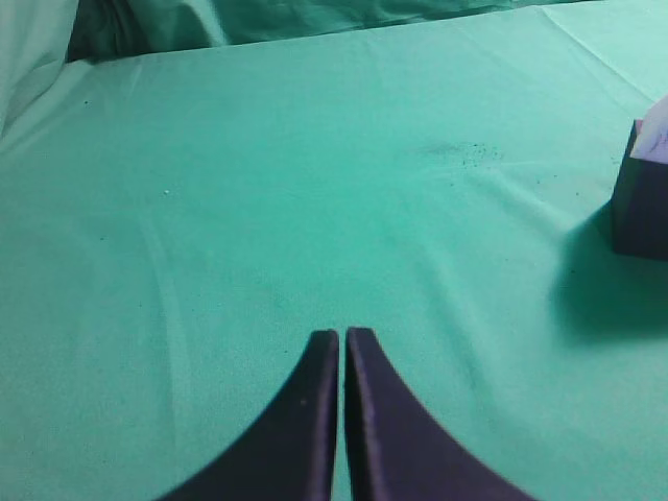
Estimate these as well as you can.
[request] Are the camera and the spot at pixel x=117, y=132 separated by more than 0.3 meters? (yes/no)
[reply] yes
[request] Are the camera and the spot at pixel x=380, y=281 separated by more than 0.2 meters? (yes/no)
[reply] yes
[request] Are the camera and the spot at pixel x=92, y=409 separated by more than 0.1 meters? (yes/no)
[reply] yes
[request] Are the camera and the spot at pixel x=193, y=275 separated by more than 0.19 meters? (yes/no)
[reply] yes
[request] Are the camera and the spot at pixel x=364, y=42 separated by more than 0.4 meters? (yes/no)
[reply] yes
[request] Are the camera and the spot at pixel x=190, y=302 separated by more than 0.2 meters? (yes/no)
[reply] yes
